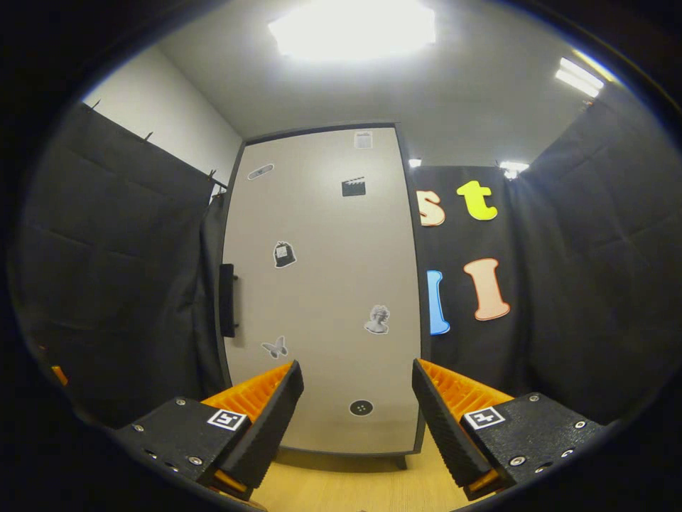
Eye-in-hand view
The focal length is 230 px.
Q1. Distance of the black bar handle @ column 226, row 299 relative to point column 285, row 131? Roughly is fine. Tell me briefly.
A1. Straight line: 46 centimetres.

Q2. How far into the scene is point column 193, row 247, counting from the camera? Roughly is fine. Answer in a sentence.
A2. Its depth is about 123 centimetres.

Q3. how far is it point column 193, row 247 to point column 403, row 281
Roughly is fine. Tell me briefly.
A3. 137 centimetres

Q4. Does the black bar handle @ column 226, row 299 fall at a range of less than 90 centimetres from the camera? (Y/N)
A4. Y.

Q5. Is distance camera to point column 410, row 261 smaller than 20 centimetres? (Y/N)
A5. N.

